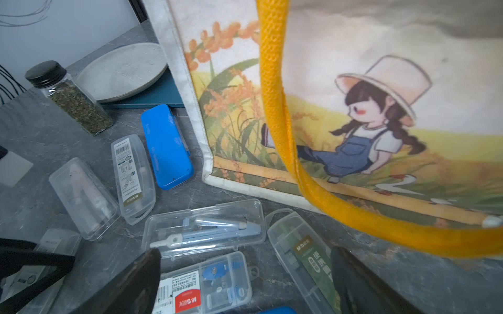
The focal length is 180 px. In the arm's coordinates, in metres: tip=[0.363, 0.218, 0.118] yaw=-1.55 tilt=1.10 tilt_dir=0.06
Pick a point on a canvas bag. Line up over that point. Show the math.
Canvas bag: at (423, 52)
Where the gripper would land: (254, 274)
Error right in the picture ≈ 0.089 m
Error up in the picture ≈ 0.072 m
Picture right, in the arm's axes = (cos(yaw), sin(yaw)) = (cos(-1.55), sin(-1.55)) = (0.021, -1.000)
Picture up, in the arm's axes = (-sin(yaw), cos(yaw)) = (1.000, 0.021)
Move = error right · picture right + error up · picture up = 0.089 · (0.021, -1.000) + 0.072 · (1.000, 0.021) = (0.074, -0.087) m
Target = tip + move = (0.363, 0.218) + (0.074, -0.087) = (0.437, 0.131) m
Length of the move = √(0.074² + (-0.087)²) = 0.114 m
Already lined up (within 0.02 m)? 0.114 ≥ 0.02, so no
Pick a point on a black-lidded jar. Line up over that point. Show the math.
Black-lidded jar: at (48, 75)
Where the gripper would land: (254, 274)
Error right in the picture ≈ -0.276 m
Error up in the picture ≈ 0.207 m
Picture right, in the arm's axes = (cos(yaw), sin(yaw)) = (cos(-1.55), sin(-1.55)) = (0.021, -1.000)
Picture up, in the arm's axes = (-sin(yaw), cos(yaw)) = (1.000, 0.021)
Move = error right · picture right + error up · picture up = -0.276 · (0.021, -1.000) + 0.207 · (1.000, 0.021) = (0.201, 0.280) m
Target = tip + move = (0.363, 0.218) + (0.201, 0.280) = (0.564, 0.498) m
Length of the move = √(0.201² + 0.280²) = 0.345 m
Already lined up (within 0.02 m)? 0.345 ≥ 0.02, so no
